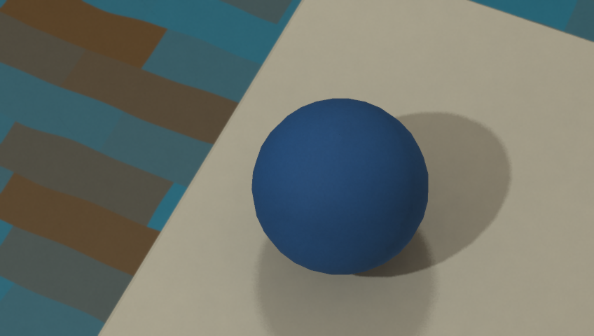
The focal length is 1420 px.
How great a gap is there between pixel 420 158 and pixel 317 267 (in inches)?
2.19

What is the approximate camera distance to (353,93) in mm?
600

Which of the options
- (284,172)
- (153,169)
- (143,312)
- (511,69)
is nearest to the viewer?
(284,172)

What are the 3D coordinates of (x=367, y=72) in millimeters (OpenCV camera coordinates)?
(30, -41, 605)

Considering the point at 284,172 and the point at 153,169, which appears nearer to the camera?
the point at 284,172

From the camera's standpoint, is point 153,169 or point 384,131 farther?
point 153,169

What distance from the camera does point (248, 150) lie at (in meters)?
0.59

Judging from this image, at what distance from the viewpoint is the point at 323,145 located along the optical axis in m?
0.51

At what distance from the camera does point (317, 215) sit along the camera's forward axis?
1.661ft

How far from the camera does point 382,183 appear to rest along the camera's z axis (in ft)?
1.66

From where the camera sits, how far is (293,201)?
50.9 centimetres

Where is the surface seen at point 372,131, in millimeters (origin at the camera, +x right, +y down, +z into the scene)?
(27, -13, 513)

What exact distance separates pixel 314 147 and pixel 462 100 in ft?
0.36

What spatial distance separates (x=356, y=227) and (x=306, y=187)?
23 millimetres

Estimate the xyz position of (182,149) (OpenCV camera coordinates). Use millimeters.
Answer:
(-126, -20, 1559)

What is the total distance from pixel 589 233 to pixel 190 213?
6.25 inches

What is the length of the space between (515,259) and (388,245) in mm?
64

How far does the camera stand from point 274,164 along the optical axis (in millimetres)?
516

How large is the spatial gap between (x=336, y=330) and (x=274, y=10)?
1.14 meters

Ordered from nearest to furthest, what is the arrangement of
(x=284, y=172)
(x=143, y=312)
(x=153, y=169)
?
(x=284, y=172) → (x=143, y=312) → (x=153, y=169)

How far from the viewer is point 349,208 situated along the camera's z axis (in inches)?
19.86

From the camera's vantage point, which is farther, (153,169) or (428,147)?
(153,169)

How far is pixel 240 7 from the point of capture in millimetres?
1660
